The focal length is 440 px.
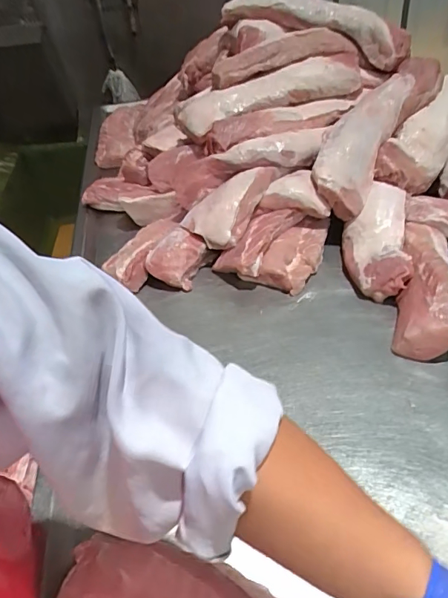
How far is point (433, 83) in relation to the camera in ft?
3.51

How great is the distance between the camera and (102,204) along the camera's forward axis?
1.11m

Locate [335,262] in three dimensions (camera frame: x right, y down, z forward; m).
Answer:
(0.234, -0.077, 0.932)

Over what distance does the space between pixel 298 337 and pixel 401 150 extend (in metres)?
0.53

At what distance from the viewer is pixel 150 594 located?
1.411 feet

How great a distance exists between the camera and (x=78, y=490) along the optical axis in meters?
0.29

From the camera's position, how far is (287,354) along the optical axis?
29.30 inches

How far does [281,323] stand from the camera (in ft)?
2.64

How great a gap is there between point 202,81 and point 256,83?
0.751 ft

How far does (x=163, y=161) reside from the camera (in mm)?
1036

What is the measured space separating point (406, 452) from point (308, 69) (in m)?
0.85

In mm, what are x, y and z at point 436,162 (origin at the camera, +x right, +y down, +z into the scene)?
(475, -304, 995)

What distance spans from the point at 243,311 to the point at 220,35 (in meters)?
0.76

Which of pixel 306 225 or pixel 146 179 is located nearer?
pixel 306 225

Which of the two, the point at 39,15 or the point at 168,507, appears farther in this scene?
the point at 39,15

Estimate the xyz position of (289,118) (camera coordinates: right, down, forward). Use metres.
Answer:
(0.142, -0.391, 0.964)

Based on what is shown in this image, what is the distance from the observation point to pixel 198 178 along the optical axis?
0.94 m

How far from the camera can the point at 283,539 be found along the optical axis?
0.26 metres

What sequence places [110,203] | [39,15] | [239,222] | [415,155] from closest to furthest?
[239,222], [415,155], [110,203], [39,15]

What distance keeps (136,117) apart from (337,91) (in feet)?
2.20

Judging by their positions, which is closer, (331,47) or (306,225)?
(306,225)

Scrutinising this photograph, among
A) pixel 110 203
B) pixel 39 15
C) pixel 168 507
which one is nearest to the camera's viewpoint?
pixel 168 507

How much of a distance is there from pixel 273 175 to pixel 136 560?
74.3 centimetres
